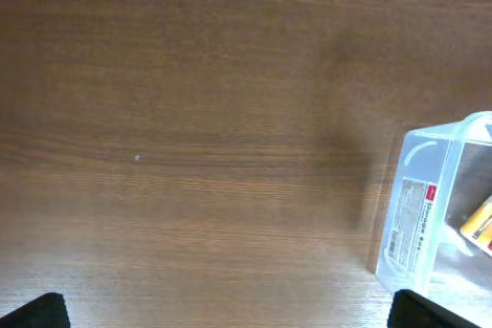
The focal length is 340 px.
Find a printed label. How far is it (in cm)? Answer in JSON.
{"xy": [408, 239], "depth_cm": 29.5}
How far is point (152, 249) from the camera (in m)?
0.357
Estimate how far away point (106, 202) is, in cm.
34.9
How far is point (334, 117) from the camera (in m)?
0.344
